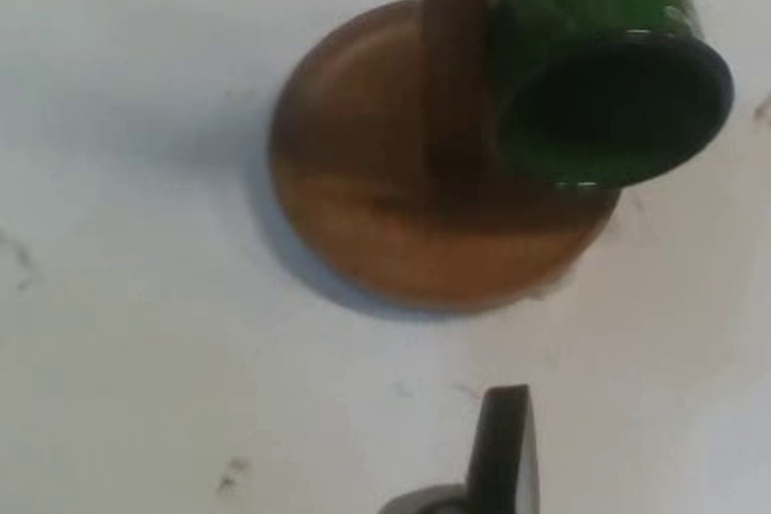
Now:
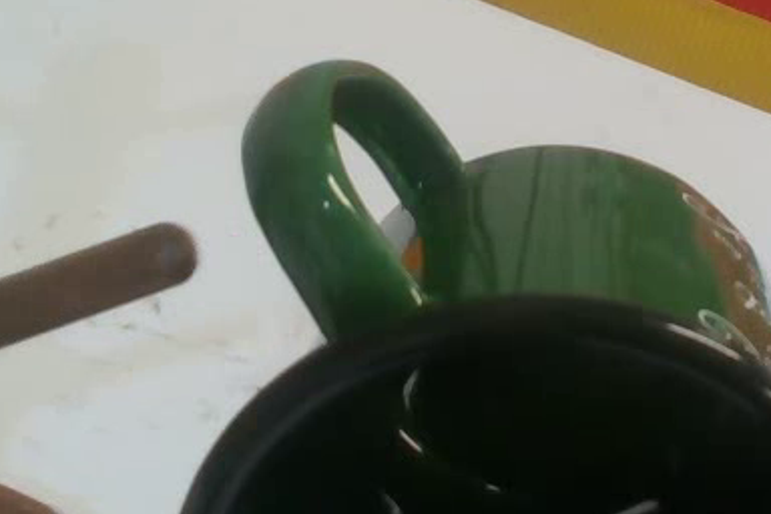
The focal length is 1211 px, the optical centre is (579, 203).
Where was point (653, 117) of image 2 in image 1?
out of view
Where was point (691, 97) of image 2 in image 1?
out of view
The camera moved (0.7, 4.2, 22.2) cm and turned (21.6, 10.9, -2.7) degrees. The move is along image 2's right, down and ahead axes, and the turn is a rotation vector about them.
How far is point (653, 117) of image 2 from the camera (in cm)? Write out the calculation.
Match in image 1: out of view, so can't triangulate
Depth ≈ 51.7 cm
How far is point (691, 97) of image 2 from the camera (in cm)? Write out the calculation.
Match in image 1: out of view, so can't triangulate
Depth ≈ 53.6 cm
